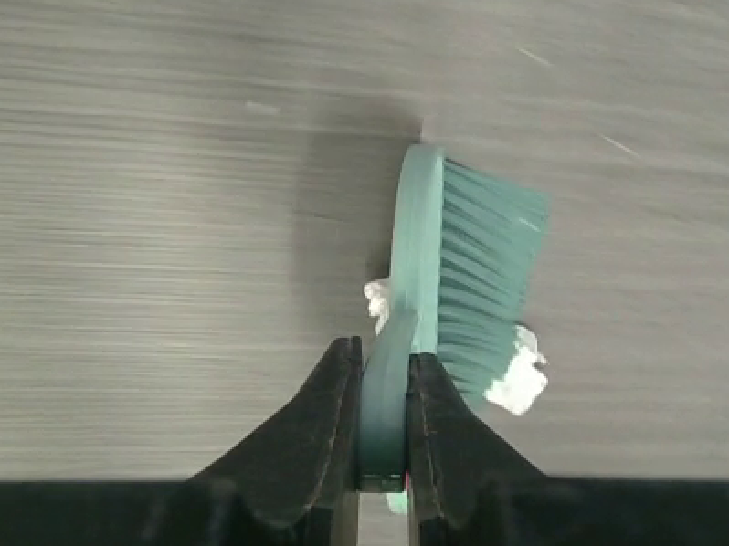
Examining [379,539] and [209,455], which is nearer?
[209,455]

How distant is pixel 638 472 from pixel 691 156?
151mm

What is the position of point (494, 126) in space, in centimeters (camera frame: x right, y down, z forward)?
(4.6, -5.2, 25.4)

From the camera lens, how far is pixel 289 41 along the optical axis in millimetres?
232

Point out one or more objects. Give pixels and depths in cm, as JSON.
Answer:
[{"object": "brush", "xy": [464, 262], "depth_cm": 26.6}]

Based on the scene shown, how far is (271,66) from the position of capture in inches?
9.23

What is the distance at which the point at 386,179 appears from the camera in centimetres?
25.5

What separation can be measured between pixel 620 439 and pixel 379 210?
0.160m

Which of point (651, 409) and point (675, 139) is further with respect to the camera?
point (651, 409)

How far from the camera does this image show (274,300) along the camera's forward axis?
0.876 feet

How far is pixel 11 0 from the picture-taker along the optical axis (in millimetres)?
216

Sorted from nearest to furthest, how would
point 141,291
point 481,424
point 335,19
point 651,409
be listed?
point 481,424
point 335,19
point 141,291
point 651,409

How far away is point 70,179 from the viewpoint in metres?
0.239

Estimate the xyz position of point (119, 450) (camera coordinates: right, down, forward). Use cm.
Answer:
(-9.5, 6.9, 28.2)

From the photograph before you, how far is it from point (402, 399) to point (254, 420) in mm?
183

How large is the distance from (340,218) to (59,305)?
0.340 feet

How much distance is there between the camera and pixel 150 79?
23.1 centimetres

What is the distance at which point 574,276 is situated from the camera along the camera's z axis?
28.2cm
